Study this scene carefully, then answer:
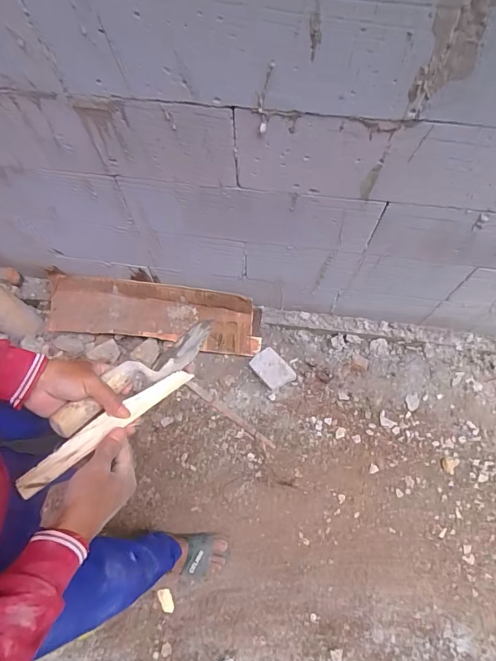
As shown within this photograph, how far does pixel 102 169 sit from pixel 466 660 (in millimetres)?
1560

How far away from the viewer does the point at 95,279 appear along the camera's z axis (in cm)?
140.9

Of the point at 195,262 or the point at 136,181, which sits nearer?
the point at 136,181

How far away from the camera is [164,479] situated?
127.7 centimetres

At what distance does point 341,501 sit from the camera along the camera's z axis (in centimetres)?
124.2

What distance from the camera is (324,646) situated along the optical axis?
1119 millimetres

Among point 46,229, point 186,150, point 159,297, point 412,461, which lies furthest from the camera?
point 159,297

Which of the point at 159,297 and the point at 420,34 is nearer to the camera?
the point at 420,34

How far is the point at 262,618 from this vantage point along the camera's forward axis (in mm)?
1140

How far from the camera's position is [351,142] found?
73.3cm

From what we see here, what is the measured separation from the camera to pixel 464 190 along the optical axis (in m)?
0.801

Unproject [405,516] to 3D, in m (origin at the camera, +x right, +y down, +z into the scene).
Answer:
(0.479, 0.565, 1.235)

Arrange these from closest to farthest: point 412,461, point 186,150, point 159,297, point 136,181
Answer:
point 186,150 → point 136,181 → point 412,461 → point 159,297

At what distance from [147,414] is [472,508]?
3.472 feet

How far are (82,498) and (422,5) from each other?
0.709 m

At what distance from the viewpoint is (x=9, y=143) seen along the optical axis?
85.0 cm

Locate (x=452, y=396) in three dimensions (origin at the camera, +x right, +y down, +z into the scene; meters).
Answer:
(0.684, 0.223, 1.360)

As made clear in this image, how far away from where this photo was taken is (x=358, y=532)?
3.996ft

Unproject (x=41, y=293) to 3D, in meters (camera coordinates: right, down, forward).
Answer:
(-0.757, -0.135, 1.486)

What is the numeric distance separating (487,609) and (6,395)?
137.4 centimetres

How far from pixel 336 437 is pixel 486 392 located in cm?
54.1

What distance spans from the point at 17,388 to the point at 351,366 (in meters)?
1.140
